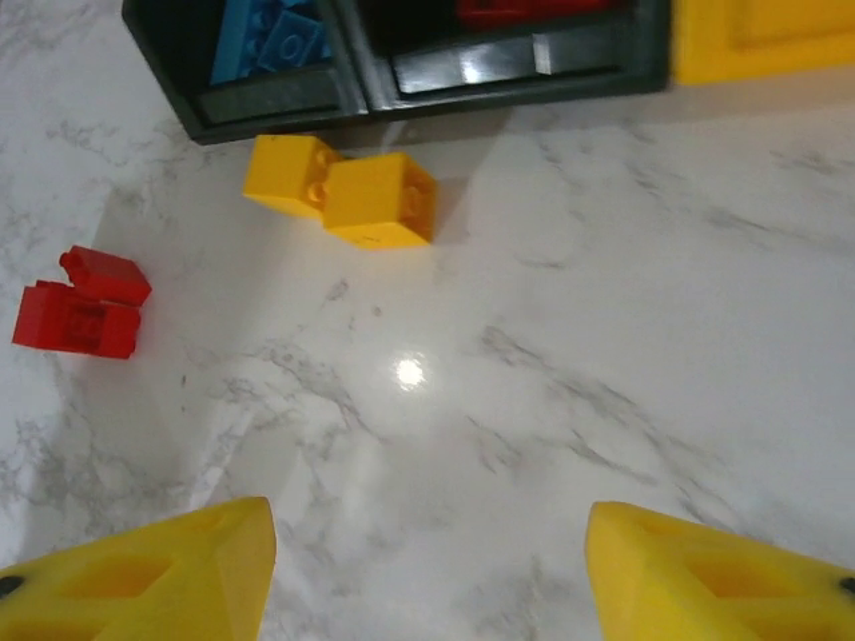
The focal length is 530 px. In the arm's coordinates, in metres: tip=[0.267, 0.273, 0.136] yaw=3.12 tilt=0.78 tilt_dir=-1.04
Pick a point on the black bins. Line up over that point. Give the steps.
Black bins: at (508, 70)
Spot straight below the gripper: (579, 481)
Error right in the image ≈ -0.009 m
Error up in the image ≈ 0.152 m
Image right, in the arm's axes = (cos(yaw), sin(yaw)) = (cos(3.12), sin(3.12)) = (-1.000, 0.022)
Image up, in the arm's axes = (-sin(yaw), cos(yaw)) = (-0.022, -1.000)
Move = error right · image right + error up · image up = -0.009 · (-1.000, 0.022) + 0.152 · (-0.022, -1.000) = (0.006, -0.152) m
Target = tip + move = (0.267, 0.273) + (0.006, -0.152) = (0.273, 0.121) m
Length of the move = √(0.006² + (-0.152)²) = 0.152 m
Lined up to begin with (within 0.02 m)? 0.152 ≥ 0.02, so no
